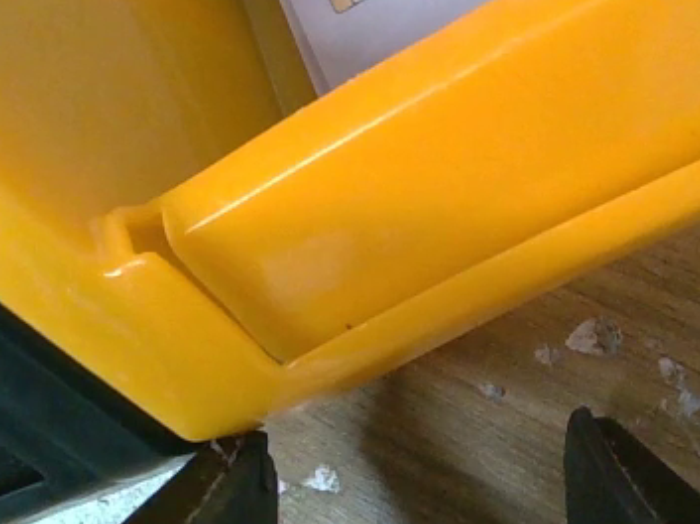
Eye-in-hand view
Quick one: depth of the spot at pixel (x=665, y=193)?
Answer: 6.6 cm or so.
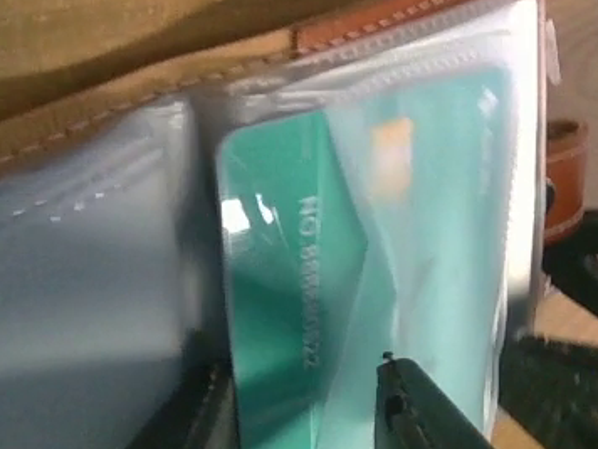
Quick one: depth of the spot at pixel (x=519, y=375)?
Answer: 13.1 cm or so.
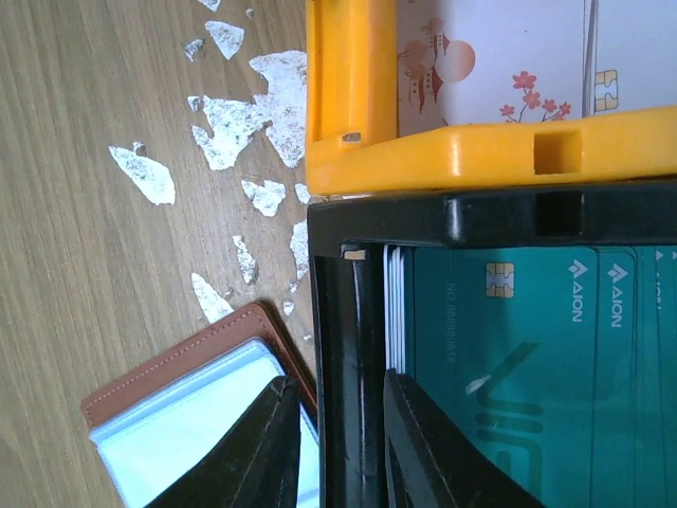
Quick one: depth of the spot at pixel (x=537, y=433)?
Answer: 13.0 cm or so.
